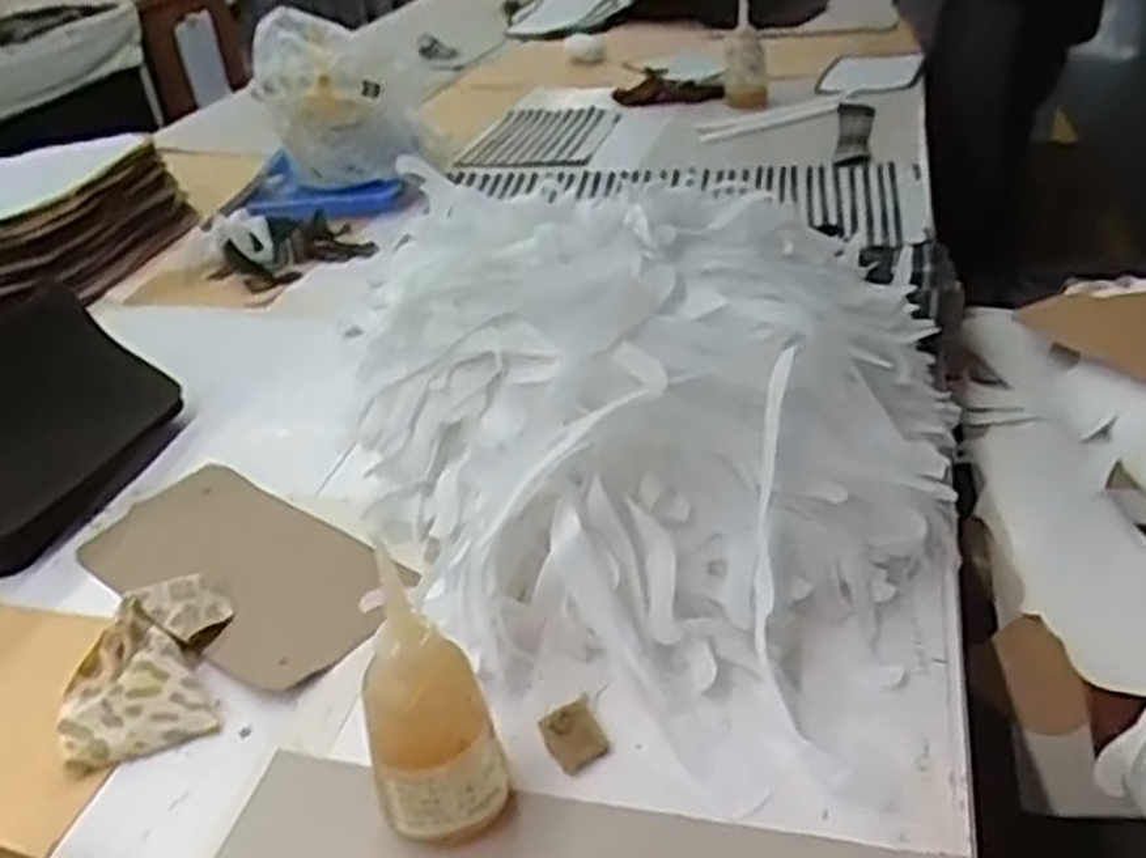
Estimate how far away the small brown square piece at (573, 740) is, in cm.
55.4
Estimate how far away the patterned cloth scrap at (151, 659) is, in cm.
61.8
